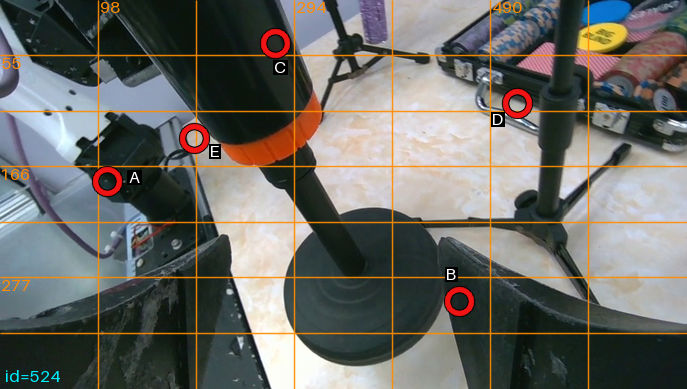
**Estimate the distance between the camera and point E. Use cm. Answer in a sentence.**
That's 65.2 centimeters.

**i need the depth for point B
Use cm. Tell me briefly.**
Roughly 12.4 centimeters.

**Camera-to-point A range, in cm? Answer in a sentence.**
It's 40.6 centimeters away.

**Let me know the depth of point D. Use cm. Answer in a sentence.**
Its depth is about 41.0 centimeters.

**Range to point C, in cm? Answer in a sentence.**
It's roughly 8.3 centimeters from the lens.

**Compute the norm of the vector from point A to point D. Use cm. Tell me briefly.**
Just about 49.0 centimeters.

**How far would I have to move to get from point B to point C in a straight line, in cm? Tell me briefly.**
approx 10.2 centimeters

